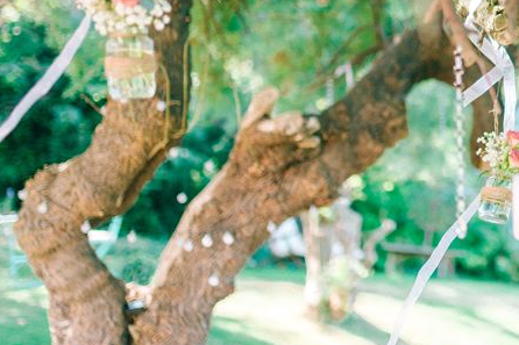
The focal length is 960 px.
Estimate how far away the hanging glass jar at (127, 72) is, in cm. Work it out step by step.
Edges: (131, 37), (131, 100)
Physical size ≈ 25.0 cm
Apparent size = 100 − 37 = 63 px
Distance = focal length × physical size / apparent size = 960 × 25.0 / 63 = 381.0 cm
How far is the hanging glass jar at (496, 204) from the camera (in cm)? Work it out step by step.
Edges: (494, 180), (494, 224)
Physical size ≈ 14.6 cm
Apparent size = 224 − 180 = 44 px
Distance = focal length × physical size / apparent size = 960 × 14.6 / 44 = 318.5 cm
